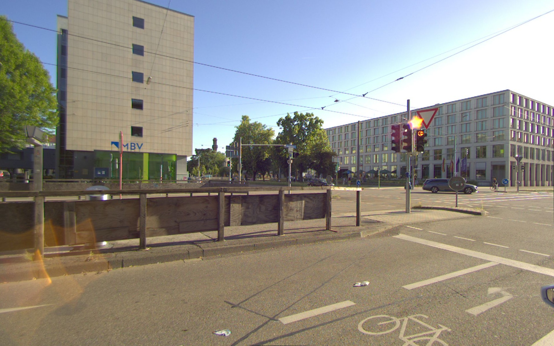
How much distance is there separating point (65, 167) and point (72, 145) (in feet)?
47.3

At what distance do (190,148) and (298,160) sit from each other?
29.0 meters

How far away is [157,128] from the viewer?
3693cm

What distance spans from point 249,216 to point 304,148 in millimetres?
56405

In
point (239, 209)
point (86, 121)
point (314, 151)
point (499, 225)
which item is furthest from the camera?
point (314, 151)

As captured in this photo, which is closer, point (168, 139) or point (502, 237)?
point (502, 237)

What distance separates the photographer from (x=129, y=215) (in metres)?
4.96

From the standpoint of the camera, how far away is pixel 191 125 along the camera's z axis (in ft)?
128

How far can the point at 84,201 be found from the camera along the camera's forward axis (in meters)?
4.63

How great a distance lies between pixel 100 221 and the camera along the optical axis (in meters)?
4.72

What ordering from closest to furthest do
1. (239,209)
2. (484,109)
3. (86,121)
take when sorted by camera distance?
(239,209) < (86,121) < (484,109)

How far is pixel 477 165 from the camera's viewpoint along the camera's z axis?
246ft

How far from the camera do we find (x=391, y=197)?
63.3ft

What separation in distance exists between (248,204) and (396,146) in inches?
303

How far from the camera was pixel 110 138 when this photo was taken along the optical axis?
34.3 m

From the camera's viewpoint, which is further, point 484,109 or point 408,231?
point 484,109

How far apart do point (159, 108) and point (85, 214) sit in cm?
3592

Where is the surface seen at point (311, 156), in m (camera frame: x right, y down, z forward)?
(6.67, -3.78, 59.14)

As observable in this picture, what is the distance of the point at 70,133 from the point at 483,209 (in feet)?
127

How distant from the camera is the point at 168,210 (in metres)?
5.29

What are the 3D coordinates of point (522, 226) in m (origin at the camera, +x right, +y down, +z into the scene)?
(7.37, 1.49, 8.61)

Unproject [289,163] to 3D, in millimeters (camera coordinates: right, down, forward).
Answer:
(2549, -2705, 71330)
